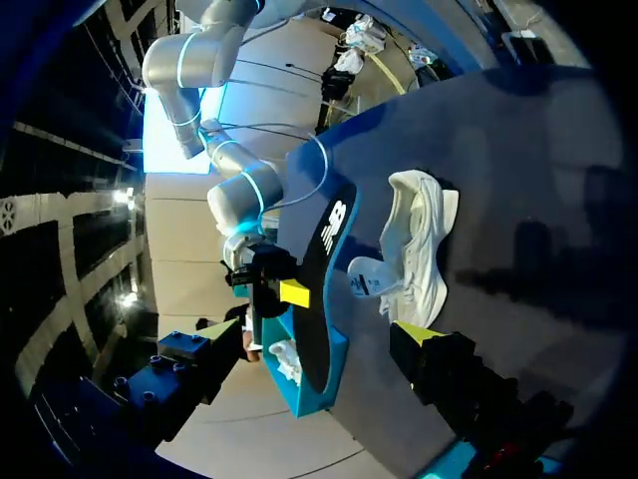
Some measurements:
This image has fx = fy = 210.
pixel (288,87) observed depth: 72.9 in.
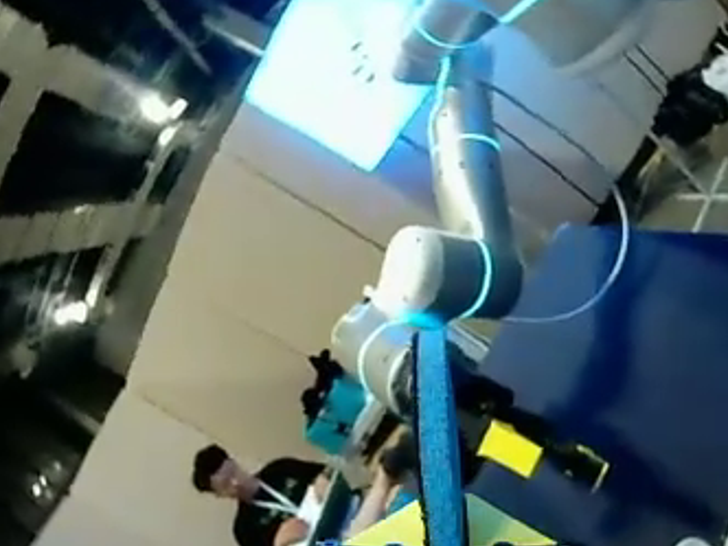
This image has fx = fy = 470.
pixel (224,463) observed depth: 71.5 in.
